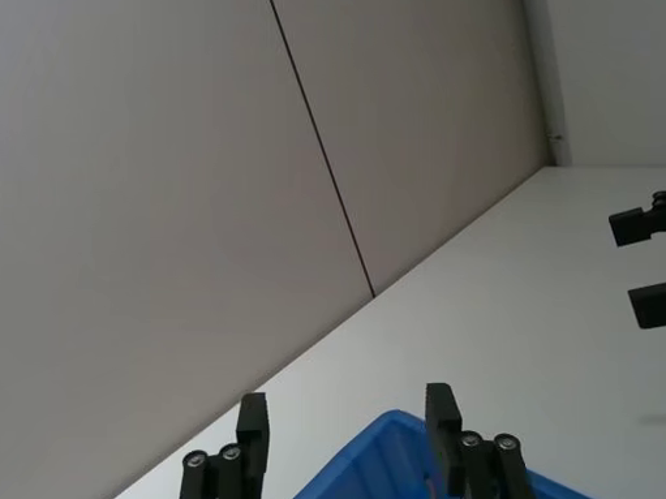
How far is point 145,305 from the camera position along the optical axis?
19.63 inches

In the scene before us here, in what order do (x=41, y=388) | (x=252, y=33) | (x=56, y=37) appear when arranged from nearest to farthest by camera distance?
(x=56, y=37) < (x=41, y=388) < (x=252, y=33)

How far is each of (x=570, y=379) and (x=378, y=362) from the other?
7.41 inches

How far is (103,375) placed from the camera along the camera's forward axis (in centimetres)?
48.2

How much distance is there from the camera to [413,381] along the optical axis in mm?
516

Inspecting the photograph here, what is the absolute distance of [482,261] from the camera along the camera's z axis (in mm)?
675

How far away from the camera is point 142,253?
1.610ft

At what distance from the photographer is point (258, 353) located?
588mm

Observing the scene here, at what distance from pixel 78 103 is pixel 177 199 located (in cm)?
12.4

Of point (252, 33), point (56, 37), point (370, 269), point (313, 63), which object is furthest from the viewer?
point (370, 269)

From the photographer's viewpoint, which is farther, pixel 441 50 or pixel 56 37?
pixel 441 50

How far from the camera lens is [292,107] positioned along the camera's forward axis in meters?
0.572

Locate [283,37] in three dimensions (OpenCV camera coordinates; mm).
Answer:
(-54, -233, 555)

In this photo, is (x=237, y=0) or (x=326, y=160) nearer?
(x=237, y=0)

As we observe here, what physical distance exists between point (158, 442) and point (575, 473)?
38.6cm

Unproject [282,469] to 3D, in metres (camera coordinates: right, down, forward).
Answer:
(-0.046, 0.198, 0.466)

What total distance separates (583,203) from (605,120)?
0.468 ft

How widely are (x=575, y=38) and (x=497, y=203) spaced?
261mm

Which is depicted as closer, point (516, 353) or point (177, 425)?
point (516, 353)

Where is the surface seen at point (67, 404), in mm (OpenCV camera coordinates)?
(-244, 142, 465)

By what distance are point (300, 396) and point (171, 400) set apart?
134 mm

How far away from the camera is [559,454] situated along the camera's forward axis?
39.4 centimetres

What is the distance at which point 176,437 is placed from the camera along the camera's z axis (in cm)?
53.7
